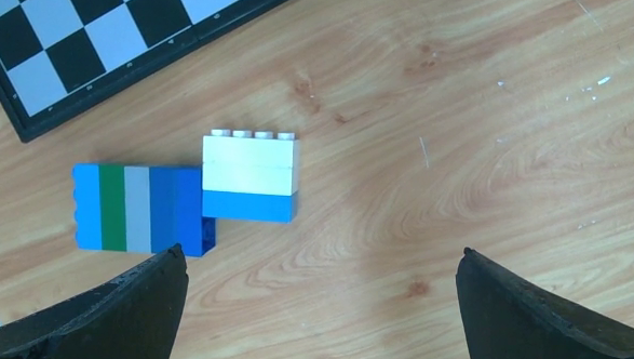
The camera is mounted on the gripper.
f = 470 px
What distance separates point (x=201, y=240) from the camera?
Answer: 33.9 cm.
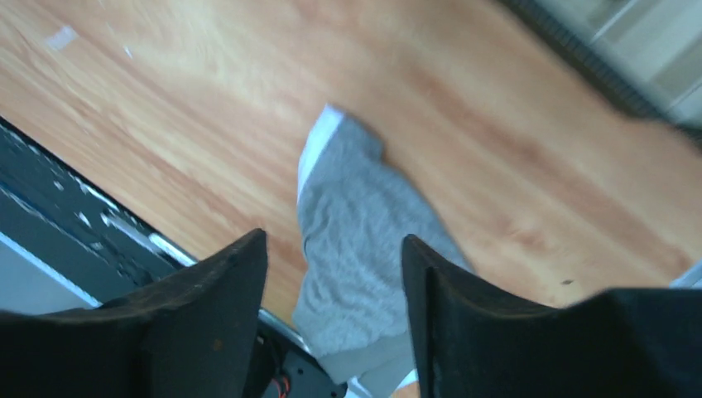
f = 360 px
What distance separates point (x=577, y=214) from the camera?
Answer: 26.8 cm.
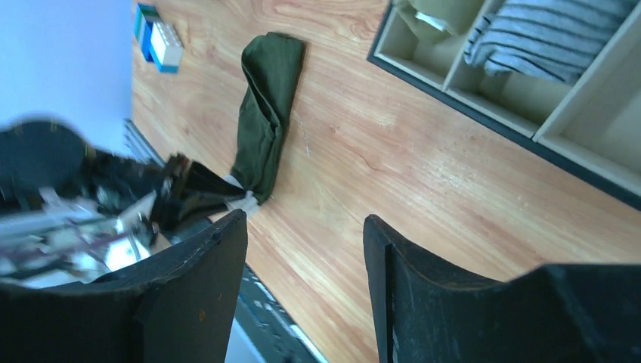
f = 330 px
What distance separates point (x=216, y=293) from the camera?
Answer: 10.3 cm.
